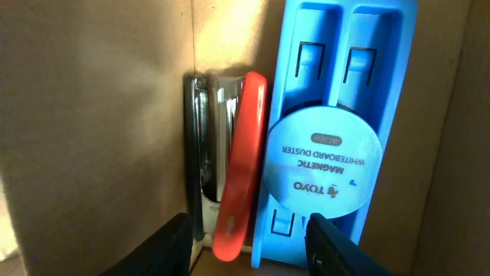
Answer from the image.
offset fingertips→the red-and-chrome stapler near (232, 172), gripper frame, all three axes left: 0.6 cm, up: 0.2 cm, forward: 3.3 cm
How far forward until the jaws are level with the blue magnetic whiteboard duster near (334, 115)? 2.5 cm
Find the gripper-frame vertical offset from the pointing axis to the blue magnetic whiteboard duster near (334, 115). up: 3.6 cm
